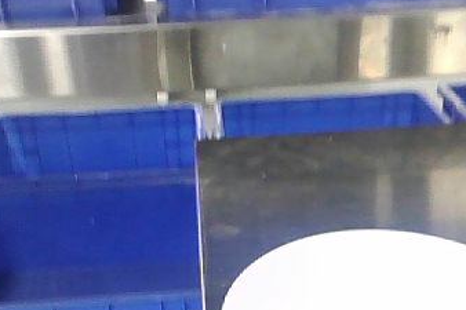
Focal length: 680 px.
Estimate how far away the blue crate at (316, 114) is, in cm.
124.0
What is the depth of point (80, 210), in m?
1.173
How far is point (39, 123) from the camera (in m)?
1.443
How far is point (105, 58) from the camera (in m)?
0.591
